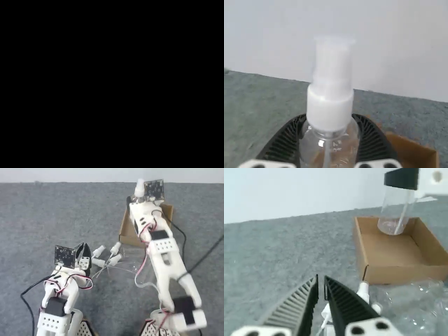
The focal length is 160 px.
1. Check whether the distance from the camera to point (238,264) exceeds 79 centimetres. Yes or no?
No.
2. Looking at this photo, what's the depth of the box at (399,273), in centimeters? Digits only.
29.0
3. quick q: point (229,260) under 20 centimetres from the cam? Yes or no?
No.
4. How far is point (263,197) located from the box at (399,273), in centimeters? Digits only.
42.8
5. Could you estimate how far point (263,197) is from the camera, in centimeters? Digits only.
47.0
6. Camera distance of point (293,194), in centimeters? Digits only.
48.5
